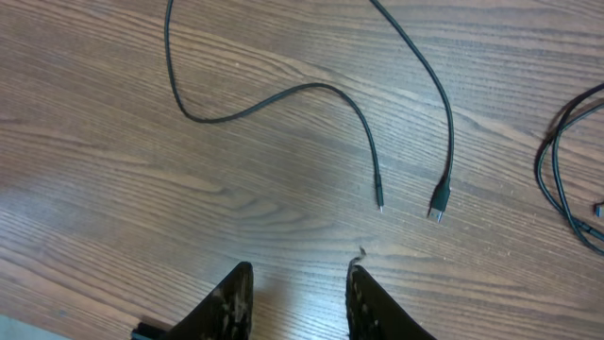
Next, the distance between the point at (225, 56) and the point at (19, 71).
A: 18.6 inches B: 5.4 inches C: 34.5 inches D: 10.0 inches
D: 10.0 inches
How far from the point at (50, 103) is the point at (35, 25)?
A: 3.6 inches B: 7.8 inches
A: 3.6 inches
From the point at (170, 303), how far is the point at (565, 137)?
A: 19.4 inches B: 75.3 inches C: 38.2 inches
A: 19.4 inches
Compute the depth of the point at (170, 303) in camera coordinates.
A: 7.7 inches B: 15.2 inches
B: 15.2 inches
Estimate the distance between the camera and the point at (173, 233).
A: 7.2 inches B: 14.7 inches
B: 14.7 inches
